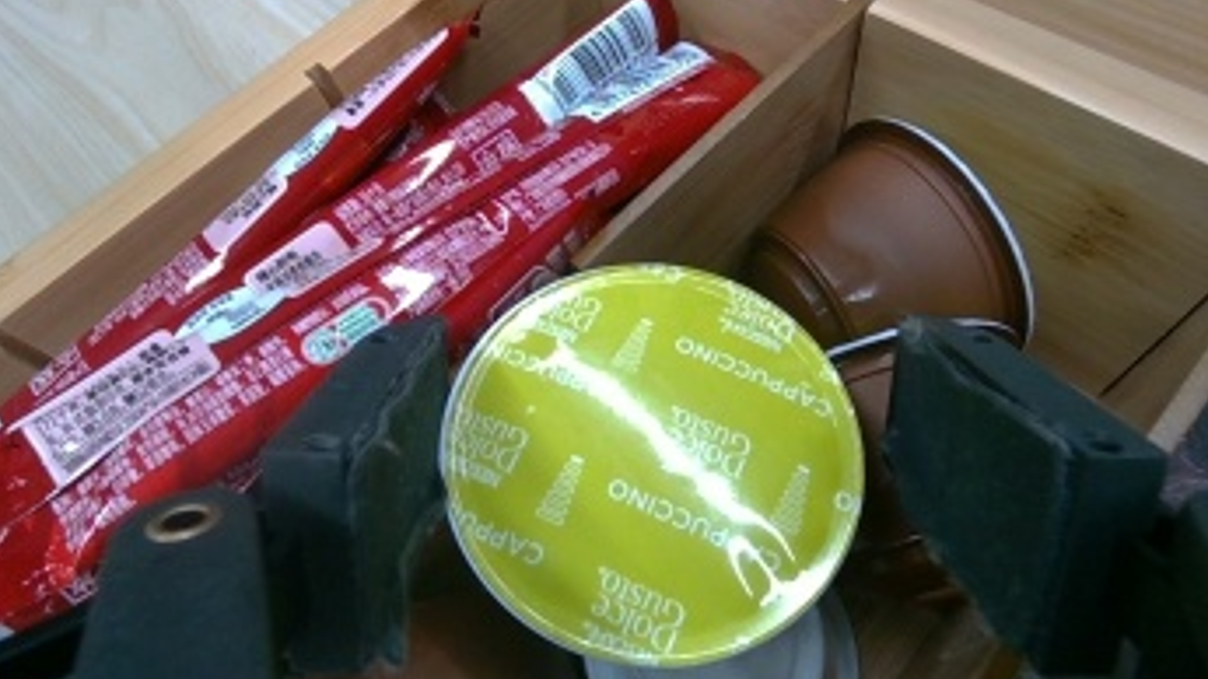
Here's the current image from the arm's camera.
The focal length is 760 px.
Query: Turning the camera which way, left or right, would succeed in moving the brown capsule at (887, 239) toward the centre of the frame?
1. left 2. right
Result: 2
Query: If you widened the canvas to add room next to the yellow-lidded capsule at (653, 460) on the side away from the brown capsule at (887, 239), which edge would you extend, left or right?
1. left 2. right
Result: 1
